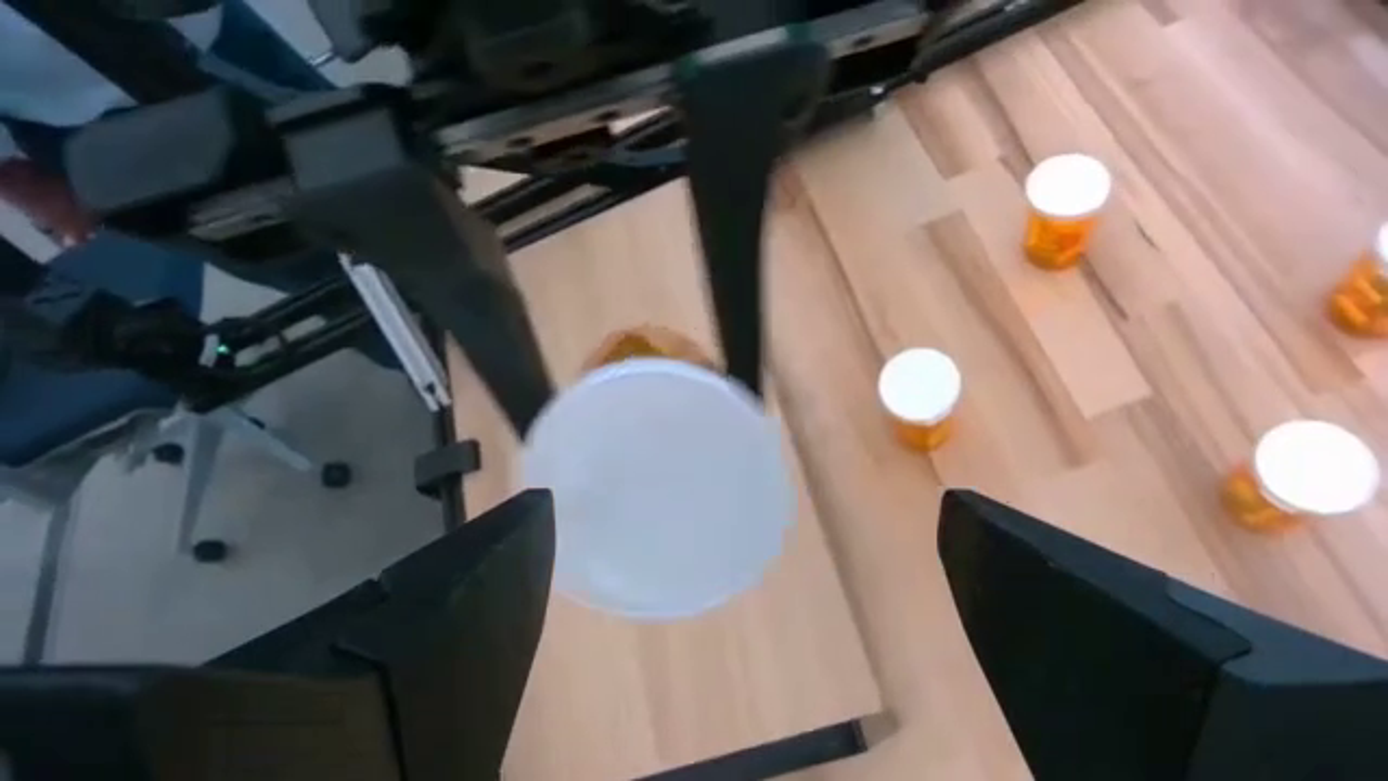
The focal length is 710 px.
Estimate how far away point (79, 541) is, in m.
1.89
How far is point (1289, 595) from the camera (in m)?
0.36
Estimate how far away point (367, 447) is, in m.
1.68
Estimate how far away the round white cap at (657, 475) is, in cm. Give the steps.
Physical size ≈ 4.6 cm
Opposite edges: (624, 360), (698, 612)
Size in pixels = √((698 − 624)² + (612 − 360)²) = 263 px
Distance = focal length × physical size ÷ size in pixels = 710 × 4.6 ÷ 263 = 12.4 cm
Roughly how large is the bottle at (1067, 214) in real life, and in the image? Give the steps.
Physical size ≈ 7.4 cm
Opposite edges: (1066, 268), (1070, 155)
Size in pixels = √((1070 − 1066)² + (268 − 155)²) = 113 px
